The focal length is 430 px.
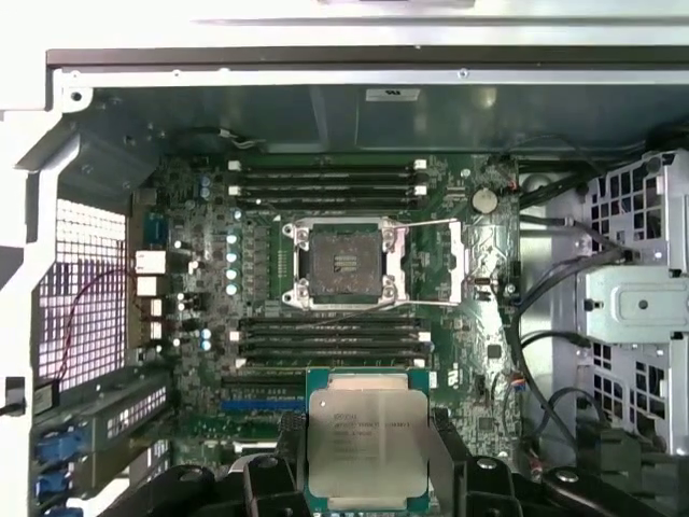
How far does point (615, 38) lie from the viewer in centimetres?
20.1

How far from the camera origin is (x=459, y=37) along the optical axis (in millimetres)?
202

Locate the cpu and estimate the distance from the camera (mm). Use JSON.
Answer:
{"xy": [366, 446], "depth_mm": 151}

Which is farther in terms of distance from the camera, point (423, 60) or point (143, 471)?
point (143, 471)

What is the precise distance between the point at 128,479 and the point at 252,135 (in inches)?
9.97

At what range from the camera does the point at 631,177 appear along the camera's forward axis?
1.003ft

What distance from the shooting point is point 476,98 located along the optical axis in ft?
0.76

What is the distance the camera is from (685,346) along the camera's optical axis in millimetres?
267

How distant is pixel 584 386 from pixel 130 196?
15.70 inches

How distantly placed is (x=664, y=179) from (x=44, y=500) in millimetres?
415

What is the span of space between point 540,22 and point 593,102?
0.197 ft

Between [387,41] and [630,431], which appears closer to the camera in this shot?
[387,41]

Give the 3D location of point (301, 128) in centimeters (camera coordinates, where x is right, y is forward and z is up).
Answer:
(-2.8, 29.5, 9.3)

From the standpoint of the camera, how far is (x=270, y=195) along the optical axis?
351 mm

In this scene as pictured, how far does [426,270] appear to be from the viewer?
1.151 ft

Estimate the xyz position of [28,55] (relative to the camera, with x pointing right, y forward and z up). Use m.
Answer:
(-0.152, 0.205, 0.100)

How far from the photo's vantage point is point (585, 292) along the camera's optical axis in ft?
0.88

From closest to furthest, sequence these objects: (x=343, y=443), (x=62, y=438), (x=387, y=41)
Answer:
(x=343, y=443) < (x=387, y=41) < (x=62, y=438)
